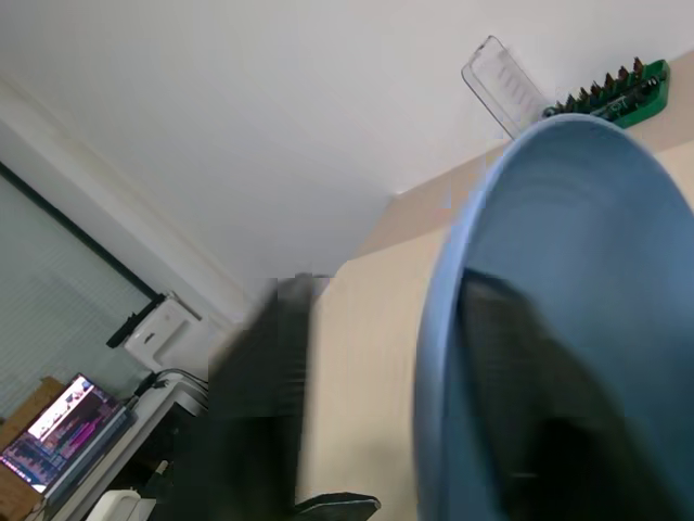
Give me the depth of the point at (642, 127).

Its depth is about 45.8 cm.

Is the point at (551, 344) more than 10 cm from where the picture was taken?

No

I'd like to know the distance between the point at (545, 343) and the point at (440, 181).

I get 76.3 cm.

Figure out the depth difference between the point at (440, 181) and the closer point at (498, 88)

About 19.1 cm further away.

